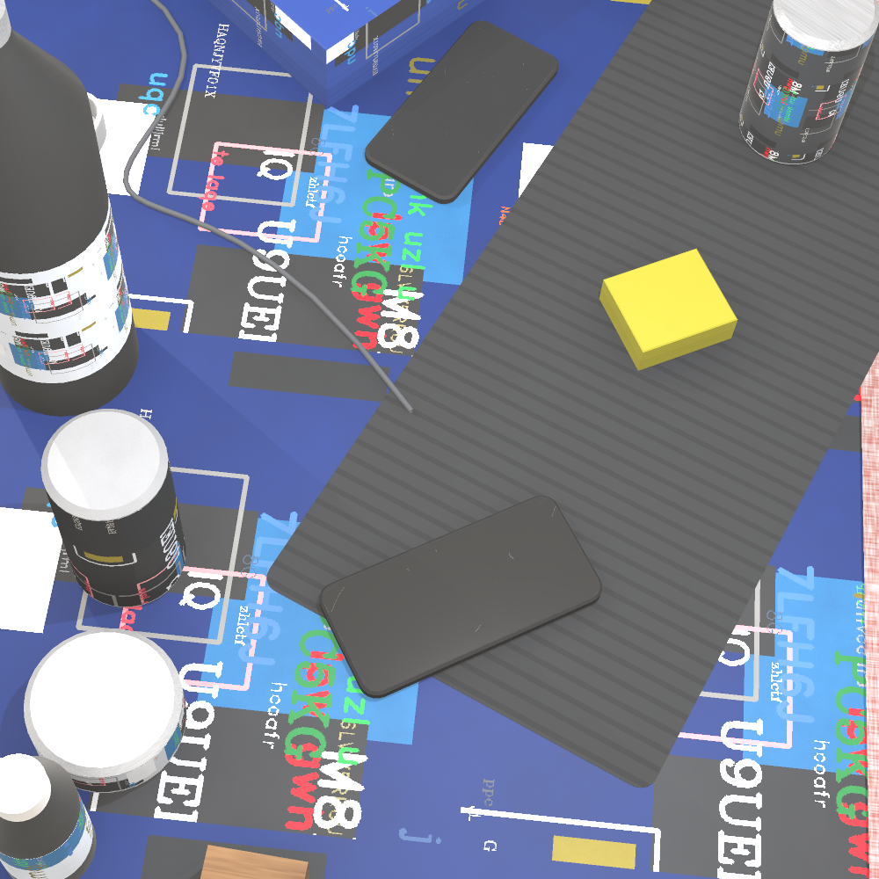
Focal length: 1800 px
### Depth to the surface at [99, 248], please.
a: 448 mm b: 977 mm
b

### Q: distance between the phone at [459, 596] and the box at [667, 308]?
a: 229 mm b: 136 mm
a

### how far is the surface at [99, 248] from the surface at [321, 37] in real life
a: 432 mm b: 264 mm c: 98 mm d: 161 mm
b

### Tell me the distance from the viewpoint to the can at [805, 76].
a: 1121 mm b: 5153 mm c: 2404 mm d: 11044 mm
a

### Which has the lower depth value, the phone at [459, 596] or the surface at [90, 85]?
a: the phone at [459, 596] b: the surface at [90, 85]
a

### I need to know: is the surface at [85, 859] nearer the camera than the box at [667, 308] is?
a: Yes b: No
a

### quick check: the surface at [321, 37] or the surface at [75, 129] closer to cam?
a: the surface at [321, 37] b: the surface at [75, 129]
b

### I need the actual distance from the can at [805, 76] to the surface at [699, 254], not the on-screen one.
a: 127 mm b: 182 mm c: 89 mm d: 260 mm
a

